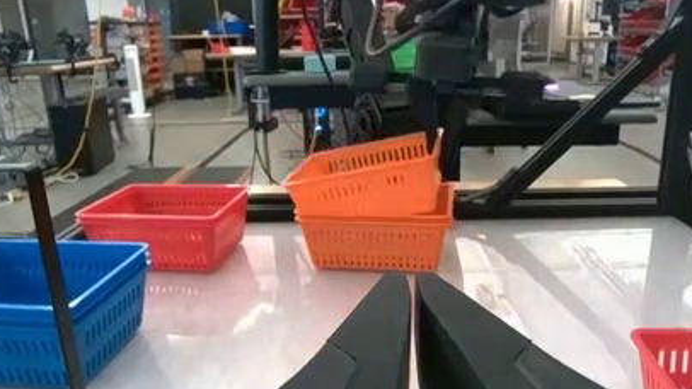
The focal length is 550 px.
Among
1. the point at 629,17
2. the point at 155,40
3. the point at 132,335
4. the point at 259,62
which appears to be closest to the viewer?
the point at 132,335

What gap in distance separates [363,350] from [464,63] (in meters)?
0.45

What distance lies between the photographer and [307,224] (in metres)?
0.54

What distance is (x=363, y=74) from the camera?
54.3 cm

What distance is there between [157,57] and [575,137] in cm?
401.5

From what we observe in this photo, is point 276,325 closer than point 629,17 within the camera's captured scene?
Yes

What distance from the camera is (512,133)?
102.0 centimetres

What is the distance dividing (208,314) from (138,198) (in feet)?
0.76

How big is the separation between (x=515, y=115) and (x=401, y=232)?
57.9 cm

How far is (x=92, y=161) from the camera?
361.7 cm

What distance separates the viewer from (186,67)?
169.79 inches

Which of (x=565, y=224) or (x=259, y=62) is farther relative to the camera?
(x=259, y=62)

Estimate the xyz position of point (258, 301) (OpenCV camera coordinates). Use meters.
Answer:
(-0.080, 0.097, 0.504)

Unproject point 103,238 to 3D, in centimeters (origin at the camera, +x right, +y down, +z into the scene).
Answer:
(-24.5, 4.4, 56.3)

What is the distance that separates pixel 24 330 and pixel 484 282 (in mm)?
378

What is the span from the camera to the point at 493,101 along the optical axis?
1.03 metres

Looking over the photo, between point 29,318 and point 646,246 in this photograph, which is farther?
point 646,246

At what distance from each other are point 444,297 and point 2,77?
4213mm

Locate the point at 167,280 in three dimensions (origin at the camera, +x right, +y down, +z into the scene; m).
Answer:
(-0.176, 0.085, 0.550)

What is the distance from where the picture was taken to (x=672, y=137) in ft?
2.12

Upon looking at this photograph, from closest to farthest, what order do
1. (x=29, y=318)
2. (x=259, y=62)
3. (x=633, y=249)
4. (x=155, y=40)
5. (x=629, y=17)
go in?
(x=29, y=318)
(x=633, y=249)
(x=259, y=62)
(x=629, y=17)
(x=155, y=40)

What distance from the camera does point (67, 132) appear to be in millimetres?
3577

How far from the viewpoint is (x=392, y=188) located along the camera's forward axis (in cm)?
54.4
